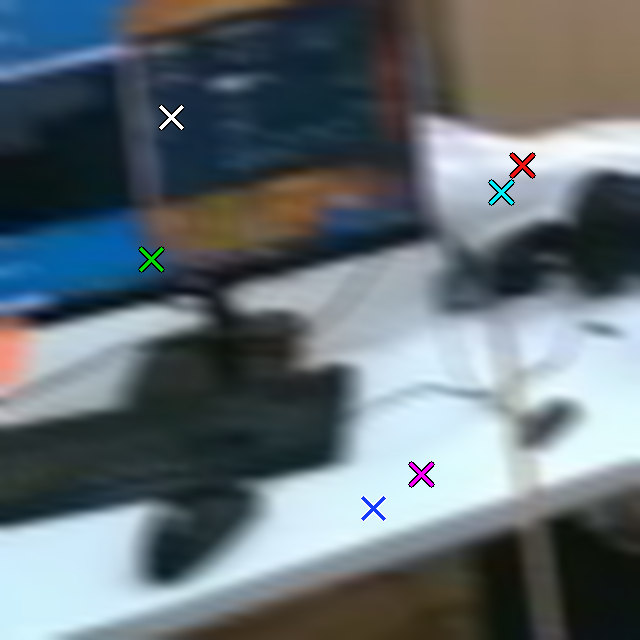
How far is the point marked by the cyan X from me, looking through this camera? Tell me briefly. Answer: I'd estimate 113.3 cm.
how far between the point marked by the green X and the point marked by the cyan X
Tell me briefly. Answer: Roughly 42.6 cm.
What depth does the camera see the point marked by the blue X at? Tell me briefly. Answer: Maybe 79.1 cm.
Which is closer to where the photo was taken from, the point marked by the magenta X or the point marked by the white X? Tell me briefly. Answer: I'd say the point marked by the magenta X.
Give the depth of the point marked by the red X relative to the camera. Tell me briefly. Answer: It's roughly 113.2 cm from the lens.
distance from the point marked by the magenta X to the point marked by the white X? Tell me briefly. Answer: The distance is about 45.3 cm.
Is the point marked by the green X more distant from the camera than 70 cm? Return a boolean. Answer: true
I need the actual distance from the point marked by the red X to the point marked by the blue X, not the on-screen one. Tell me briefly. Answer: Best guess: 47.9 cm.
